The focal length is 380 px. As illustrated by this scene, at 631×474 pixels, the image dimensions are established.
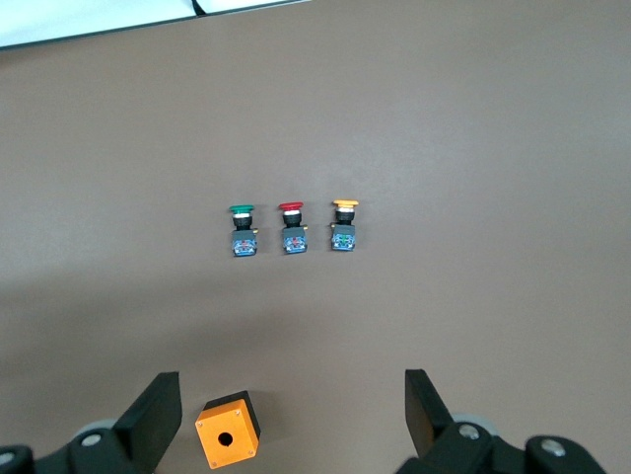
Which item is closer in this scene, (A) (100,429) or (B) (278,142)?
(A) (100,429)

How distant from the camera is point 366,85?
60.0 cm

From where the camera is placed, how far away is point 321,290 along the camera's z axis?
61.8 centimetres

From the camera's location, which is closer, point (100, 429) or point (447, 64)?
point (100, 429)

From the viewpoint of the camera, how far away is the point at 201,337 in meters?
0.621

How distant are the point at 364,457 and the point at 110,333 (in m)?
0.467

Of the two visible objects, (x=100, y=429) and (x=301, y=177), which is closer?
(x=100, y=429)

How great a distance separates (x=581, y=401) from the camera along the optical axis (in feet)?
2.076

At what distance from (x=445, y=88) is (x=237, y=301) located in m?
0.475

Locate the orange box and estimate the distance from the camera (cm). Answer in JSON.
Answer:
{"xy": [228, 430], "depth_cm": 56.6}

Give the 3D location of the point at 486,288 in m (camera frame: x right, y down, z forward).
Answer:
(0.275, 0.082, 0.620)

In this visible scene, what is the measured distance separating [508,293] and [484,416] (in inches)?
8.25

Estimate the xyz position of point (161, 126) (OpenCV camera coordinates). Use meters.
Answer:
(-0.248, -0.177, 0.601)

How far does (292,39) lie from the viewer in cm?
59.5

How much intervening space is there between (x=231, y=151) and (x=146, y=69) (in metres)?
0.185

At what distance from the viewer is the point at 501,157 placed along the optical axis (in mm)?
608

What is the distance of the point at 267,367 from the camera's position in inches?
24.59

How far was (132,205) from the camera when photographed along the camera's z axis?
1.994ft
